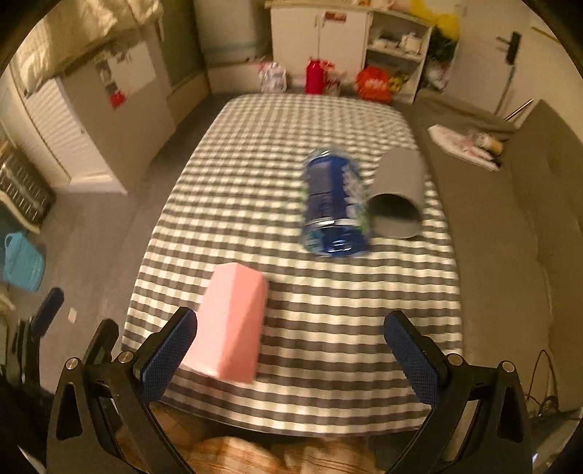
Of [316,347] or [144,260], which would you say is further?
[144,260]

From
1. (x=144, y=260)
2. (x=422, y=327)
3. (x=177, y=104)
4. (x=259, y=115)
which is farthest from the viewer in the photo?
(x=177, y=104)

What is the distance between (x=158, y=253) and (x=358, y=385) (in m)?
0.271

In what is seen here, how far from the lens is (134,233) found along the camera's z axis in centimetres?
88.2

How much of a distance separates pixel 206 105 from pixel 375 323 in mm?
1893

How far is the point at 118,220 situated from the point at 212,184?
1025 mm

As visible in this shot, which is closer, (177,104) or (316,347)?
(316,347)

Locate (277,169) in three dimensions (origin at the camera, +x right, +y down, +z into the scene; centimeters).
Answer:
(-2.0, -10.6, 30.9)

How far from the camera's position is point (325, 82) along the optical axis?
1.229m

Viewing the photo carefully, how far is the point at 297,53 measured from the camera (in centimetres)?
126.8

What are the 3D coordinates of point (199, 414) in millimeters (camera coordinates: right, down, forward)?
(-91, 168, 160)

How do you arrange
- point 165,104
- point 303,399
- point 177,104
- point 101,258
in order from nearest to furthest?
point 303,399
point 101,258
point 165,104
point 177,104

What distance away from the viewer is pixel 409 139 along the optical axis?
35.2cm

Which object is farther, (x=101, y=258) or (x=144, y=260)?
(x=101, y=258)

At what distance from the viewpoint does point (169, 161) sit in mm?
1117

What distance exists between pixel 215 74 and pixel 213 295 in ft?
6.523

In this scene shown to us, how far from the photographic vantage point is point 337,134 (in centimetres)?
35.1

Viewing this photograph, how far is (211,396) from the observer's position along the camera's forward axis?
171 millimetres

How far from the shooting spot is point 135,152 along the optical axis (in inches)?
38.27

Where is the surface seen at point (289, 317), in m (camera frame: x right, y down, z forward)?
(-0.003, 0.071, 0.213)

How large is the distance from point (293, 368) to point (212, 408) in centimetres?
9.2

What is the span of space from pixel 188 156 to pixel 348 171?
3.927 ft

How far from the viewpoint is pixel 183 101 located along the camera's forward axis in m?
1.291
